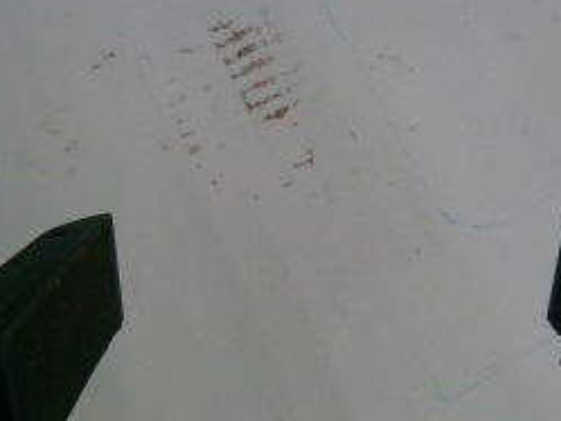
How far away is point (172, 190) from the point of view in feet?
0.905

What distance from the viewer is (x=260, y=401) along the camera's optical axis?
0.258 m

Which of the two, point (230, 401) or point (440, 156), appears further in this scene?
point (440, 156)

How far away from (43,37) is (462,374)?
12.19 inches

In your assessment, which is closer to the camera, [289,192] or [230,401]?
[230,401]

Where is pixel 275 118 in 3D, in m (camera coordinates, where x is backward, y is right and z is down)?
(-0.293, -0.003, -0.055)

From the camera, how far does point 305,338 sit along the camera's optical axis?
268mm

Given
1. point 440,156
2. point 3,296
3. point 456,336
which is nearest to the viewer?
point 3,296

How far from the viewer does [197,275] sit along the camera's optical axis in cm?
26.8

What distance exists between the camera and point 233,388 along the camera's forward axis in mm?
258

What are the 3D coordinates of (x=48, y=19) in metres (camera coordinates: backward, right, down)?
(-0.289, -0.137, -0.113)

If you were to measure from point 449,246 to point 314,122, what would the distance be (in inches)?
4.30

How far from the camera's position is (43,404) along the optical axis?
0.227ft

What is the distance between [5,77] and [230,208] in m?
0.148

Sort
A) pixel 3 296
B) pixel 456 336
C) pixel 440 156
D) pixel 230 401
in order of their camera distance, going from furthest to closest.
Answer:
pixel 440 156 > pixel 456 336 > pixel 230 401 > pixel 3 296

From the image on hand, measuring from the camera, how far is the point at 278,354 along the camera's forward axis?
0.866 ft

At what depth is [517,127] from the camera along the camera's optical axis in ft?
1.025

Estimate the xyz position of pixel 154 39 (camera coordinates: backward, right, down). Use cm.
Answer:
(-29.4, -7.6, -10.3)

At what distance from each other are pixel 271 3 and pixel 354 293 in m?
0.188

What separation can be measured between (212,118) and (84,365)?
0.727 ft

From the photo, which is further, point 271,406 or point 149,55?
point 149,55

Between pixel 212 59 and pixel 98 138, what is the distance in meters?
0.082

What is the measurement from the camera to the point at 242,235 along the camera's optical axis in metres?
0.275
